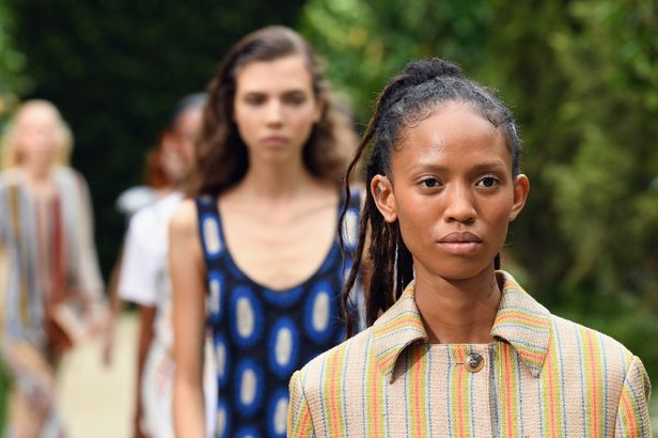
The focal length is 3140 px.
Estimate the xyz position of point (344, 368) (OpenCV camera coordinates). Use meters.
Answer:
(0.02, 0.22, 4.63)

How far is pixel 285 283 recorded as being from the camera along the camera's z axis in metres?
7.41

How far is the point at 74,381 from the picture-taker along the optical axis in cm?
2306

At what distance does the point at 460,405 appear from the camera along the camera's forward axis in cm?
448

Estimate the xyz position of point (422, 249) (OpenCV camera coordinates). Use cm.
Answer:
(14, 4, 455)

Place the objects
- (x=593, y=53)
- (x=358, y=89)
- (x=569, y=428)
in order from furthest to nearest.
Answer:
1. (x=358, y=89)
2. (x=593, y=53)
3. (x=569, y=428)

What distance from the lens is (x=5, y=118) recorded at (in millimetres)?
31389

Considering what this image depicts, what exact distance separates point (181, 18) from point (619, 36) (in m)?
19.9

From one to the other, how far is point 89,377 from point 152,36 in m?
6.57

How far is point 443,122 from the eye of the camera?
4512 mm

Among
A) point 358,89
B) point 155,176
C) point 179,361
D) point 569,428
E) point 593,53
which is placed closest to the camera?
point 569,428

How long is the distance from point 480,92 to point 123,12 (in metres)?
24.8

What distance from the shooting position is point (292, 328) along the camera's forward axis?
7339 mm

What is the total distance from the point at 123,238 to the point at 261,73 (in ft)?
73.3

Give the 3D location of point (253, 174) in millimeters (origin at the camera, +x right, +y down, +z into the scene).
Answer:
(-186, -110, 7758)

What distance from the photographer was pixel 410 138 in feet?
15.1

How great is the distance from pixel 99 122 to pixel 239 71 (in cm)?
2170

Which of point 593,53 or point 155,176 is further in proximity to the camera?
point 593,53

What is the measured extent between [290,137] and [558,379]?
3.16 m

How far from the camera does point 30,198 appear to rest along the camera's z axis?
47.4 feet

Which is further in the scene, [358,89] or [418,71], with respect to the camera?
[358,89]

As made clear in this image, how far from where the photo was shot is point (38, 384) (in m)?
14.0

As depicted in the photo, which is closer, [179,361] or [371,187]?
[371,187]
